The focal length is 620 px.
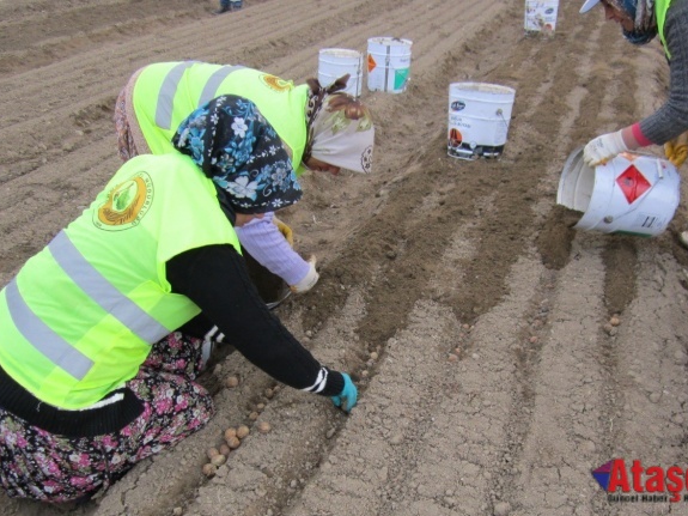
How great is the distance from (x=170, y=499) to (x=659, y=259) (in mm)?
2597

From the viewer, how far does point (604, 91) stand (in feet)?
19.1

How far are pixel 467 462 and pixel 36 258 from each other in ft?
4.97

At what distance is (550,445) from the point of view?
6.99 feet

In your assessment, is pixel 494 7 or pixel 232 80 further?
pixel 494 7

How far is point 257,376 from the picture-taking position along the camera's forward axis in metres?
2.50

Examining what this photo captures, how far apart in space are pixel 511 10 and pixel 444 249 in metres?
8.06

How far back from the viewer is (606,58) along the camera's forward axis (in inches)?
278

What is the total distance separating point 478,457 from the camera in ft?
6.90

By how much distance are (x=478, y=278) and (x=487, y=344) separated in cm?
52

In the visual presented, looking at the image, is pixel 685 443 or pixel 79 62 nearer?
pixel 685 443

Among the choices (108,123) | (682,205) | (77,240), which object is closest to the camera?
(77,240)

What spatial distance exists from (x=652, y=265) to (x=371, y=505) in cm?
201

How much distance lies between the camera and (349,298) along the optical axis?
2.95 metres

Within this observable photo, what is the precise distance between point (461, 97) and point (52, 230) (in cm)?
276

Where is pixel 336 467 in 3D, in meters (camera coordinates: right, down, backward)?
(-0.02, 0.71, -2.08)

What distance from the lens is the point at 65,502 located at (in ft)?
6.90

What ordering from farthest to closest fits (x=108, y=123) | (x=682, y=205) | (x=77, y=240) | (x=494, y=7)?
(x=494, y=7)
(x=108, y=123)
(x=682, y=205)
(x=77, y=240)

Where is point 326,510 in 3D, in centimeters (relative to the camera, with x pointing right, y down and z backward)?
(-6, 80, -195)

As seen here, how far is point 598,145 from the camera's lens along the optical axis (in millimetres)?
2872

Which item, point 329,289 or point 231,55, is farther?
point 231,55

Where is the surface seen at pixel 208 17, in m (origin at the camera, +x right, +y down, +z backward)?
(-2.02, -3.61, -9.33)

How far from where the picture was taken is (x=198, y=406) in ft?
7.29
